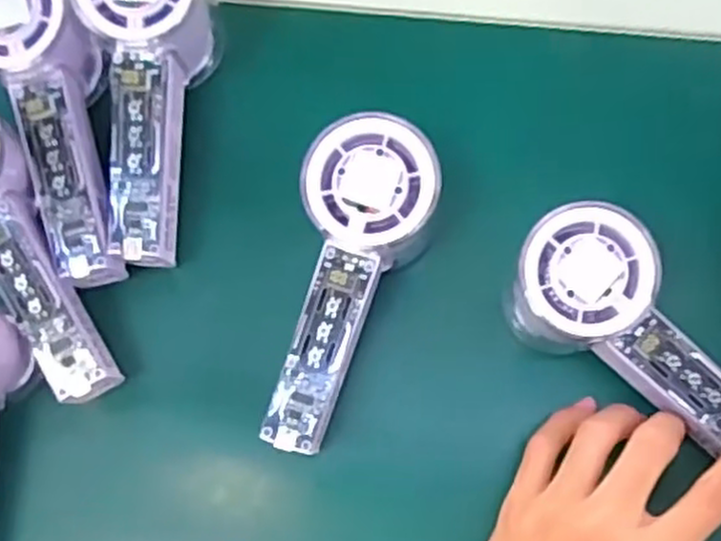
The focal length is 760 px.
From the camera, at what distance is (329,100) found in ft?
1.359

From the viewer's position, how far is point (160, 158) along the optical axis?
0.370 meters

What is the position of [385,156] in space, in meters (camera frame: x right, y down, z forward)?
(0.011, -0.047, 0.336)

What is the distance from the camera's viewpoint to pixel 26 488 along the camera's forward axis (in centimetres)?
36.7

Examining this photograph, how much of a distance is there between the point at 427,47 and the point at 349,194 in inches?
4.86

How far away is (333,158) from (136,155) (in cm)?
9.5

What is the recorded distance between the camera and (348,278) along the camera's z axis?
0.341 m

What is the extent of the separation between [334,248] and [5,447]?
189mm

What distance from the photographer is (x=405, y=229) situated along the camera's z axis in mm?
333

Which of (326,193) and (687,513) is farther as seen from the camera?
(326,193)

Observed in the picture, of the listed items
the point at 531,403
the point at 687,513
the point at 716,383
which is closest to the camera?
the point at 687,513

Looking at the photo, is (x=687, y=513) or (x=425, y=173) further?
(x=425, y=173)

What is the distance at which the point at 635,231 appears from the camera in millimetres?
322

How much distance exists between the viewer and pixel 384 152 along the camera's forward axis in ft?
1.104

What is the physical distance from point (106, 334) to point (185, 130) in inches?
4.32

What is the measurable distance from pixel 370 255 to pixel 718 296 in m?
0.199

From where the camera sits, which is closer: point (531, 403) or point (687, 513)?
point (687, 513)

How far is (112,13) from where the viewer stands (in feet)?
1.218

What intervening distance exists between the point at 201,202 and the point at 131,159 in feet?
0.152

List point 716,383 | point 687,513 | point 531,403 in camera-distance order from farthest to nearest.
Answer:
point 531,403, point 716,383, point 687,513

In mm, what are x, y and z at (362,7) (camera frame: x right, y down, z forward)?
(2, -130, 418)

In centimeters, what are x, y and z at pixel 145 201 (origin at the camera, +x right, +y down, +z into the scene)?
(-9.9, -2.9, 36.6)

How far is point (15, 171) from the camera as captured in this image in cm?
37.0
